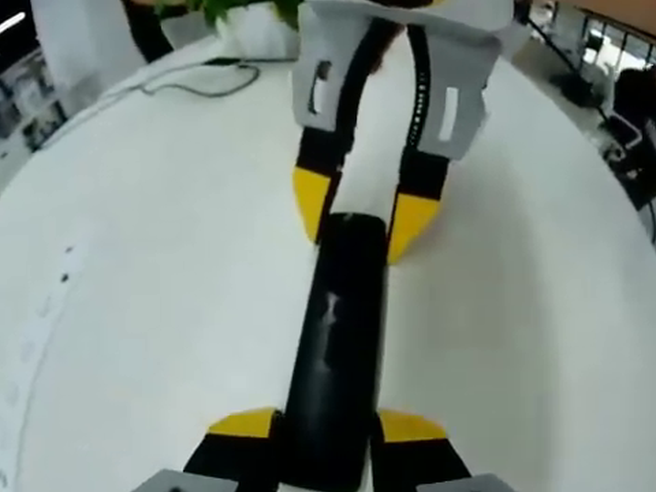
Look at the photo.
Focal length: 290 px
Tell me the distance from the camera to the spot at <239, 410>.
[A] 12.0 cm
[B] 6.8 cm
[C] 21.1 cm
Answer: A
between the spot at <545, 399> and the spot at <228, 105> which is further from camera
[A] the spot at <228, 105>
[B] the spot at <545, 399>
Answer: A
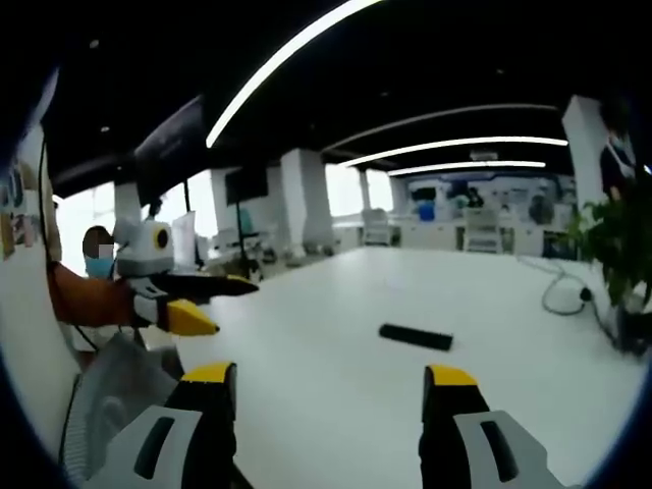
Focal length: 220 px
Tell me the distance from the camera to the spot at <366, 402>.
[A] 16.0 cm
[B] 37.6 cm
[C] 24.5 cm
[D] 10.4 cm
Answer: C
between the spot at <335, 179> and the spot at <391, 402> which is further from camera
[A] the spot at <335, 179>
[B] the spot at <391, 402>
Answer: A
